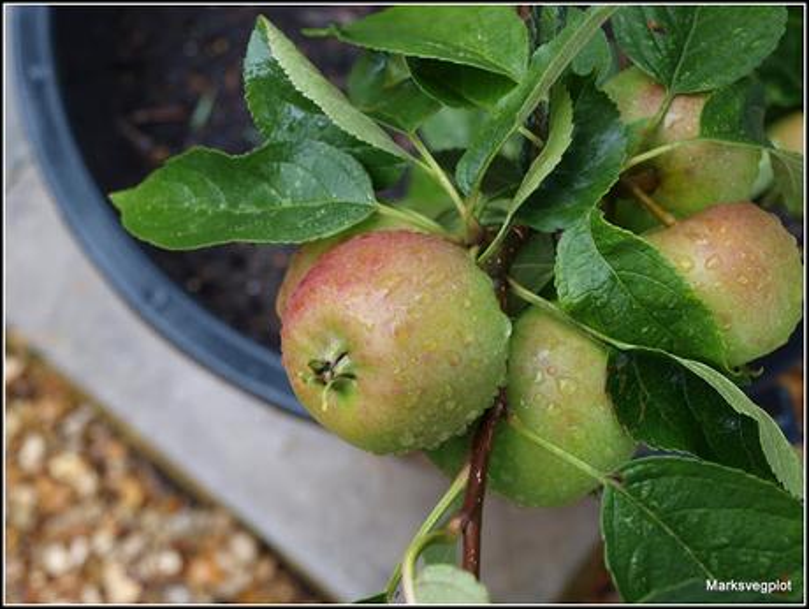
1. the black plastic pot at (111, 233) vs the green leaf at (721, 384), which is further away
The black plastic pot.
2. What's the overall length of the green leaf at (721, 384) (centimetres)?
Approximately 8.8 cm.
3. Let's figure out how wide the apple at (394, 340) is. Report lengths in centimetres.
Approximately 5.8 cm.
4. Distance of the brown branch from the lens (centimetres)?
Approximately 46.9 cm.
